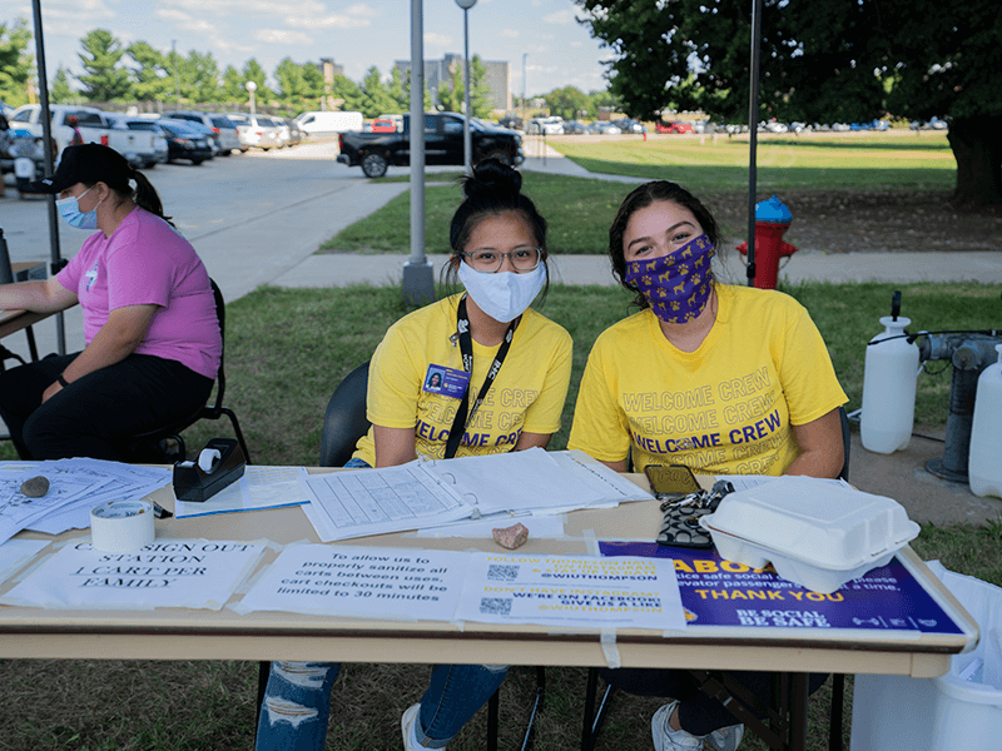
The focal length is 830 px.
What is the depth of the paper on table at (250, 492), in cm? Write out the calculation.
Opposite edges: (175, 503), (303, 488)
Actual span ≈ 28.4 cm
Apparent span = √((303 - 175)² + (503 - 488)²) = 129 px
Distance = focal length × actual span / apparent span = 830 × 28.4 / 129 = 182.7 cm
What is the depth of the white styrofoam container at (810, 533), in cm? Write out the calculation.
Opposite edges: (721, 500), (890, 560)
Actual span ≈ 30.6 cm
Apparent span = √((890 - 721)² + (560 - 500)²) = 179 px
Distance = focal length × actual span / apparent span = 830 × 30.6 / 179 = 141.9 cm
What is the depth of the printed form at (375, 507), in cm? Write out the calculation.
Opposite edges: (308, 519), (459, 497)
Actual span ≈ 32.3 cm
Apparent span = √((459 - 308)² + (519 - 497)²) = 153 px
Distance = focal length × actual span / apparent span = 830 × 32.3 / 153 = 175.2 cm
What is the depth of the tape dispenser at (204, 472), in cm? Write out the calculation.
Opposite edges: (174, 492), (241, 448)
Actual span ≈ 17.2 cm
Apparent span = √((241 - 174)² + (492 - 448)²) = 80 px
Distance = focal length × actual span / apparent span = 830 × 17.2 / 80 = 178.4 cm
